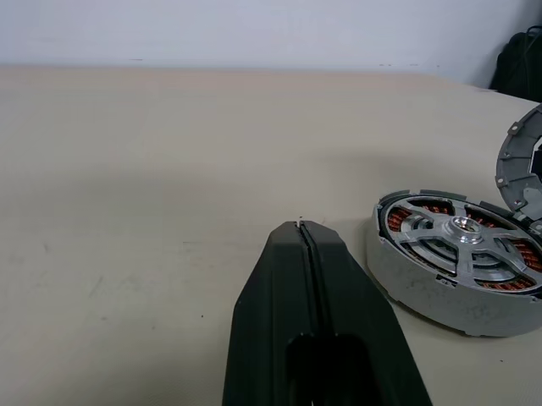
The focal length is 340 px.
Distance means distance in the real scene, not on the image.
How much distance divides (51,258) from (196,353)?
0.329 ft

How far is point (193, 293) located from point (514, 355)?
145 millimetres

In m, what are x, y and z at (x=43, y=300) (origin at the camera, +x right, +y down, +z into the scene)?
(-0.103, 0.044, 0.150)

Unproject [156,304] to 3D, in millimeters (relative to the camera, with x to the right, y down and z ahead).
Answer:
(-52, 46, 152)

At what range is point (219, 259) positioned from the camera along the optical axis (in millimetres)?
181

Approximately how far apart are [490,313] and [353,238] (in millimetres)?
82

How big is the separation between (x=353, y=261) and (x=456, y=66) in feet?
3.094

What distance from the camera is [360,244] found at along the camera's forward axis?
204 millimetres

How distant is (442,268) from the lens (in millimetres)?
156

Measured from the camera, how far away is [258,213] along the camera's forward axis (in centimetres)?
22.2

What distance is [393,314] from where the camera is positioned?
0.210ft

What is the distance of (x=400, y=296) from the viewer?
0.541 ft

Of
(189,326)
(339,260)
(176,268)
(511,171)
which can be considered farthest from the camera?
(511,171)

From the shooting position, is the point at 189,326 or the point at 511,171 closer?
the point at 189,326

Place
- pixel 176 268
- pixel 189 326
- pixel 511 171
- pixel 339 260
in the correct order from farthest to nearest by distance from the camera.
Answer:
pixel 511 171, pixel 176 268, pixel 189 326, pixel 339 260

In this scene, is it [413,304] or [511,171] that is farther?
[511,171]

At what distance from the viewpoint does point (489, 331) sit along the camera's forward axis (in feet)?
0.489

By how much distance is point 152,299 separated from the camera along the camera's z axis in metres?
0.154

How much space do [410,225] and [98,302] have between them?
0.535ft

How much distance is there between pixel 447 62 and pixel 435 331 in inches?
33.69

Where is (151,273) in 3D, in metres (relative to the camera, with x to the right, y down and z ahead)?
(-0.061, 0.035, 0.169)

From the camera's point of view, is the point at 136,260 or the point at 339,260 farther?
the point at 136,260

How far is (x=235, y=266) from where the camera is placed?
177 millimetres
